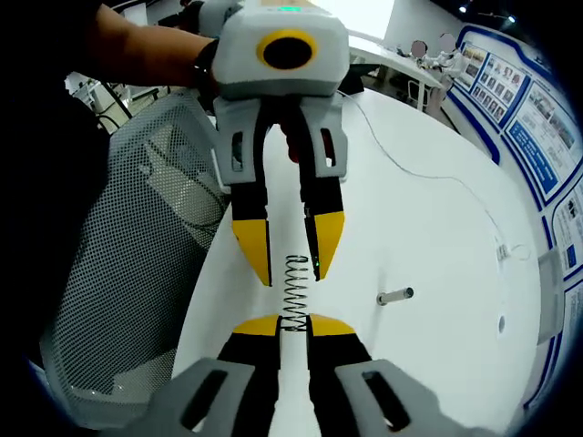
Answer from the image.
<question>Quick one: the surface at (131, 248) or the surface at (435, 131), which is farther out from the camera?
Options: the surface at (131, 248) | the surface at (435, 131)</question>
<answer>the surface at (435, 131)</answer>
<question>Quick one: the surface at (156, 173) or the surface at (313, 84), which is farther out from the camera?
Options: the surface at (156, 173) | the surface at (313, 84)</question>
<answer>the surface at (156, 173)</answer>
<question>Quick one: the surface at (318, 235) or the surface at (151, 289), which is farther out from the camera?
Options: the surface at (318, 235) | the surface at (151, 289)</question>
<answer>the surface at (151, 289)</answer>
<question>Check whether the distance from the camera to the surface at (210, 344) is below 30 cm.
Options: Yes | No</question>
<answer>Yes</answer>
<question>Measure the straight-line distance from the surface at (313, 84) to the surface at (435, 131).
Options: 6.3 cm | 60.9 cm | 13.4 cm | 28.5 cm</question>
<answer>60.9 cm</answer>
